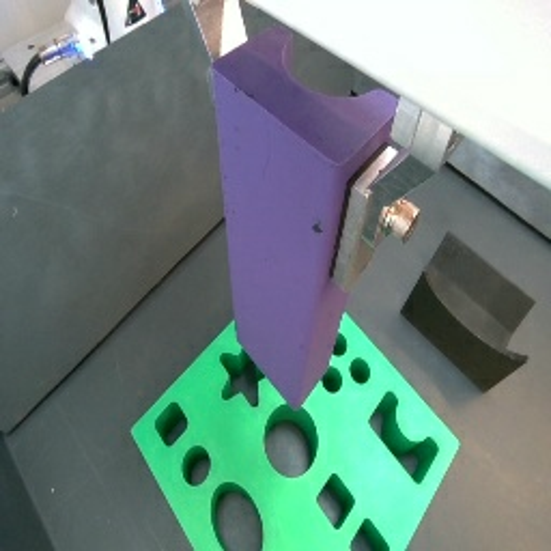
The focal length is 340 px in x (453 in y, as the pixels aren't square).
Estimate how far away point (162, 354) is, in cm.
40.5
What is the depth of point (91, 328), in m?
0.395
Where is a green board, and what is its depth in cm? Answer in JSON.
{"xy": [205, 422], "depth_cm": 32.5}
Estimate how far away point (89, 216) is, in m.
0.385
